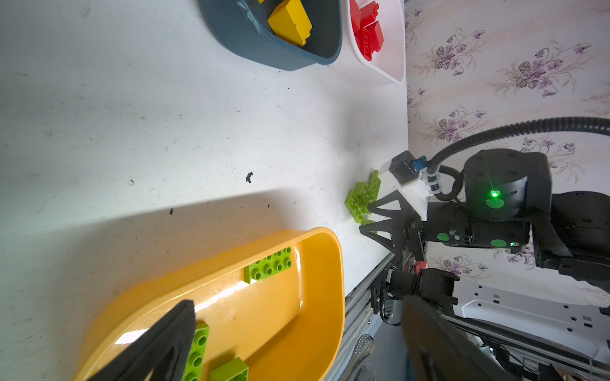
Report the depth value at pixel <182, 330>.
0.085 m
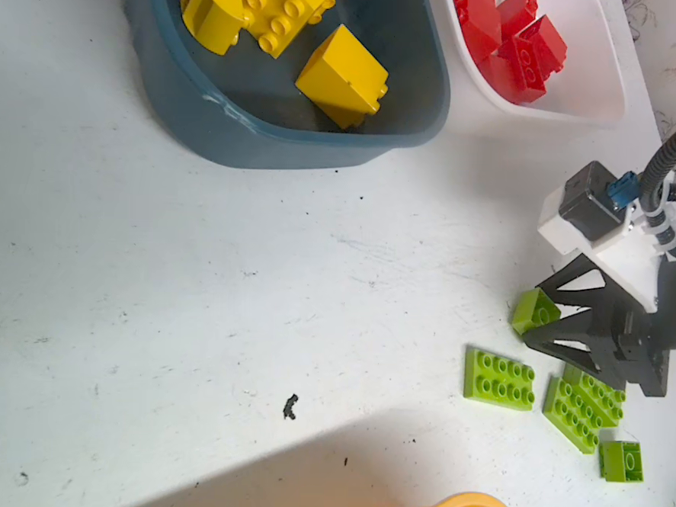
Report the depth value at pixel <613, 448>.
0.390 m
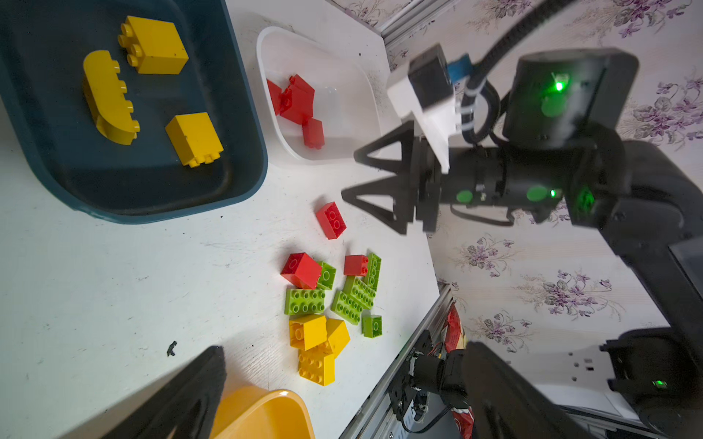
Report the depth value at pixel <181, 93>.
0.267 m
